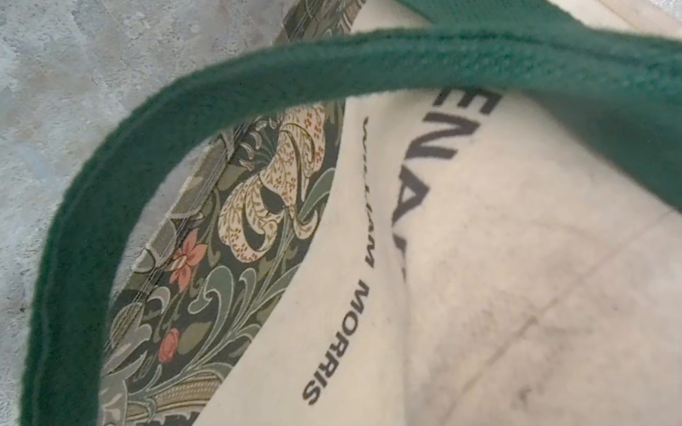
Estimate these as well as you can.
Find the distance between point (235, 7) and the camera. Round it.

about 12 in

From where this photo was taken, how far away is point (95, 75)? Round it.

about 11 in

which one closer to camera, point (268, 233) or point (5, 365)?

point (268, 233)

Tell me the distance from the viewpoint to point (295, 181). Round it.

about 8 in

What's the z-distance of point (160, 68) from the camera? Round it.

about 11 in

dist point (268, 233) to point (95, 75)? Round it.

about 6 in

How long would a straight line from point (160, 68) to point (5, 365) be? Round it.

about 7 in

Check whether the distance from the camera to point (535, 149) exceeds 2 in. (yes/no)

yes

